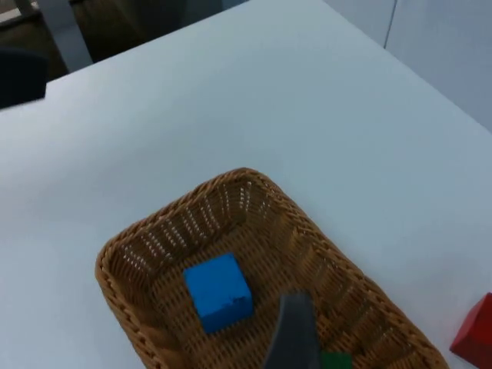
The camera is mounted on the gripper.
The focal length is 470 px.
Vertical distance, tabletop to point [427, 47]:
47 millimetres.
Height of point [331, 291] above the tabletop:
35 millimetres.
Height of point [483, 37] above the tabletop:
103 millimetres.
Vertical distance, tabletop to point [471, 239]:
0 millimetres.
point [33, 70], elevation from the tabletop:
332 millimetres.
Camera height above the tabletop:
454 millimetres.
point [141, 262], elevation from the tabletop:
31 millimetres.
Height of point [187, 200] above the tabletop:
62 millimetres.
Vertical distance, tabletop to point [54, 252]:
0 millimetres.
